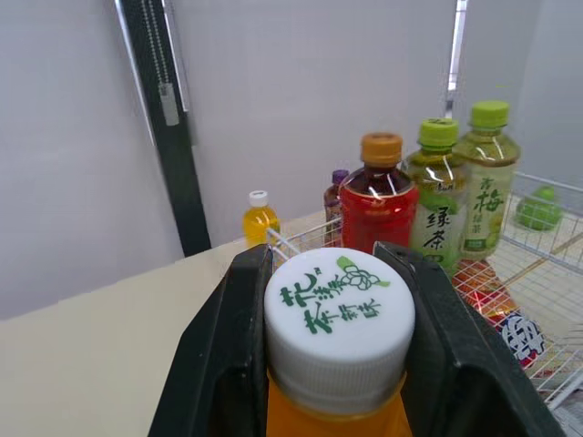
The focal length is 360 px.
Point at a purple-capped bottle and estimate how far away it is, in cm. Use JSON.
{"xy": [329, 204], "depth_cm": 52.5}
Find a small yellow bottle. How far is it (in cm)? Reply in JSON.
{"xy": [341, 309], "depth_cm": 7.0}
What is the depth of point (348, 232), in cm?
29.5
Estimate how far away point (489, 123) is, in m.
0.318
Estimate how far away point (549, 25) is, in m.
0.860
